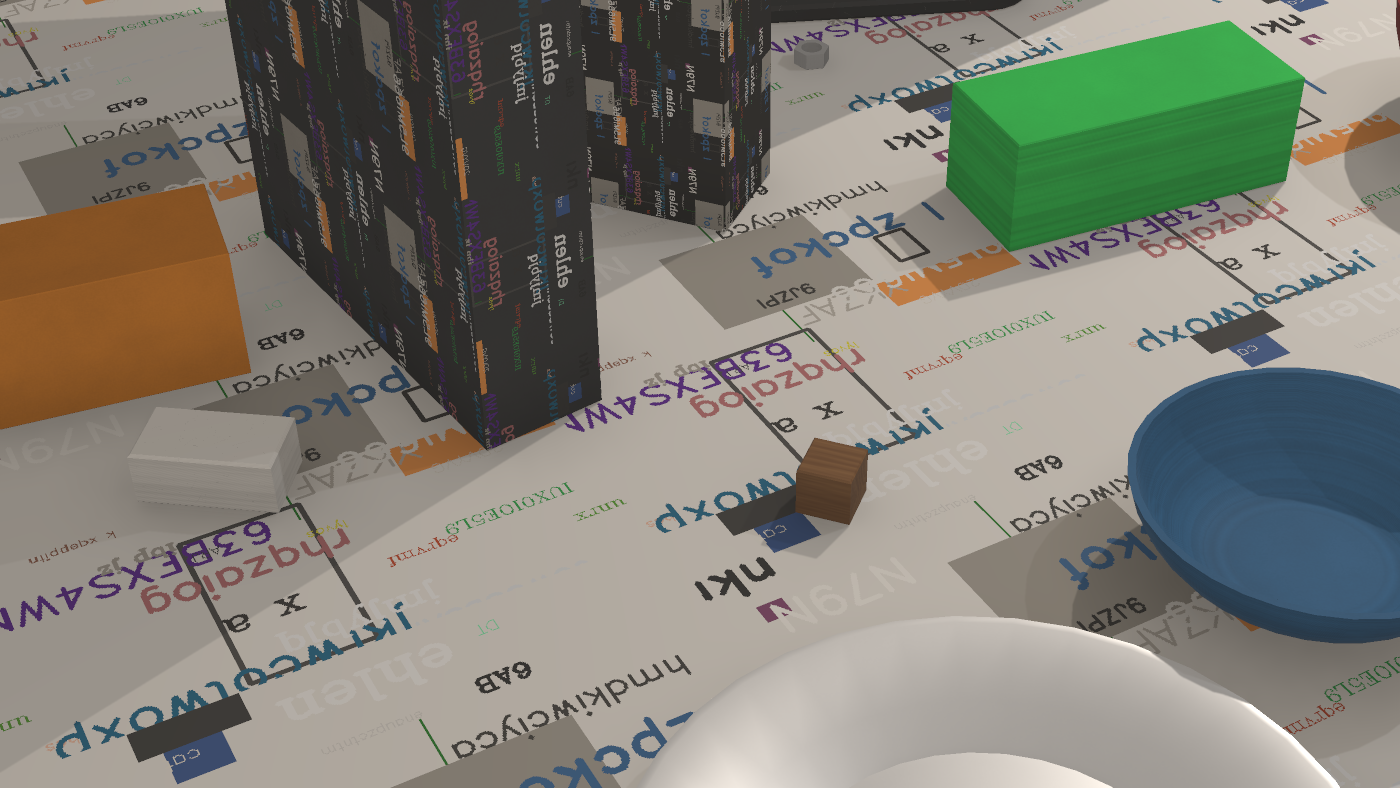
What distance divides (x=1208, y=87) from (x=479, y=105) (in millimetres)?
367

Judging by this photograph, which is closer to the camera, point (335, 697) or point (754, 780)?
point (754, 780)

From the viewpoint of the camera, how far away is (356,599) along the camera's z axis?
2.473ft

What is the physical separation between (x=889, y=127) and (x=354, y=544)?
37.5 cm

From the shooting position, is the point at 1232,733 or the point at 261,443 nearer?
the point at 1232,733

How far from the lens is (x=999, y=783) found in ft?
2.213

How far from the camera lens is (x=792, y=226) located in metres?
0.944

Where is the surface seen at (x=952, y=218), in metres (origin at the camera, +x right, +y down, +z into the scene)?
(0.116, -0.081, 0.947)

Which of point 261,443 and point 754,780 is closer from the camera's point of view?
point 754,780

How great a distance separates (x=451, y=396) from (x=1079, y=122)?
30.2 cm

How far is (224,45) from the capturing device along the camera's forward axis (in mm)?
1089

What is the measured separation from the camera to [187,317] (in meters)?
0.836

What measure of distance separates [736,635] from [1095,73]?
0.351m

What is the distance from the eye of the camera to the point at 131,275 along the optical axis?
81.5cm

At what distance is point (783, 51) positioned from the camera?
3.526ft

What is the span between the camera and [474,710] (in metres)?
0.709

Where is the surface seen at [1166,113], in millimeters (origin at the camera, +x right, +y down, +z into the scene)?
(207, -124, 913)
